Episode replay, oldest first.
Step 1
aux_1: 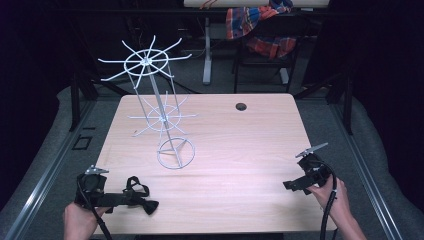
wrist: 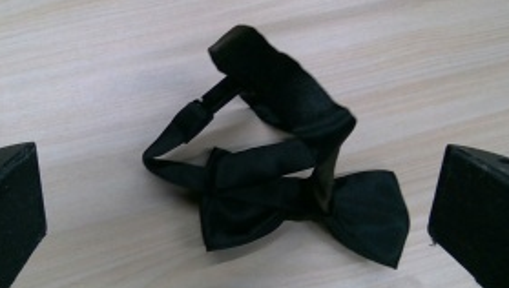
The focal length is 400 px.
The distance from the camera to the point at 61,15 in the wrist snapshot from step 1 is 7.8 inches.
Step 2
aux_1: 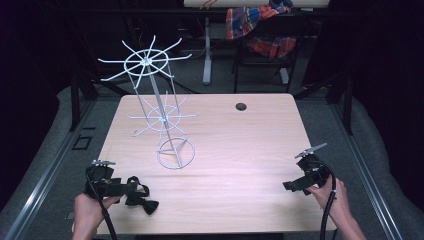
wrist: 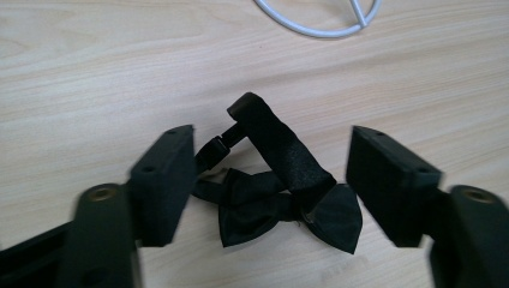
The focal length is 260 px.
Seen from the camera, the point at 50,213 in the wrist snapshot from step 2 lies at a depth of 6.0 inches.
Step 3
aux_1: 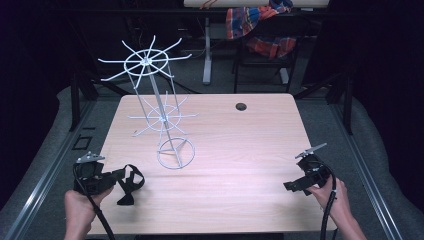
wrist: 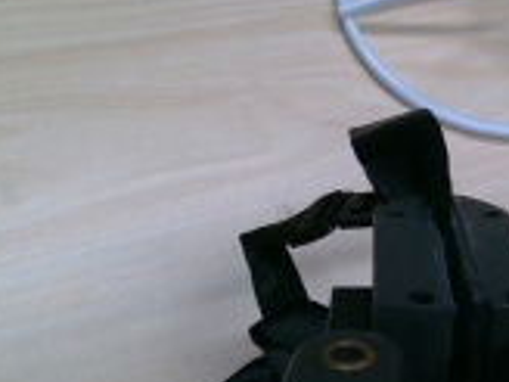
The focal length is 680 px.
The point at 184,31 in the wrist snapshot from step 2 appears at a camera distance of 7.7 inches.
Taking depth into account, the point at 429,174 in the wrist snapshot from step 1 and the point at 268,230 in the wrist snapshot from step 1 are 3.8 inches apart.
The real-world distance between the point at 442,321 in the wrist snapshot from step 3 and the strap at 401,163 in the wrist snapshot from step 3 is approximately 2.2 inches.
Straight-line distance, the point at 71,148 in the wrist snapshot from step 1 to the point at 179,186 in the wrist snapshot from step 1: 2.1 inches.
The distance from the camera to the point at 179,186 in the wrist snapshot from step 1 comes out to 7.3 inches.
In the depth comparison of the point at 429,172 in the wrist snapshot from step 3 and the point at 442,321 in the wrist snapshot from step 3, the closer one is the point at 442,321 in the wrist snapshot from step 3.
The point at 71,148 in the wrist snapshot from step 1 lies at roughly 7.1 inches from the camera.
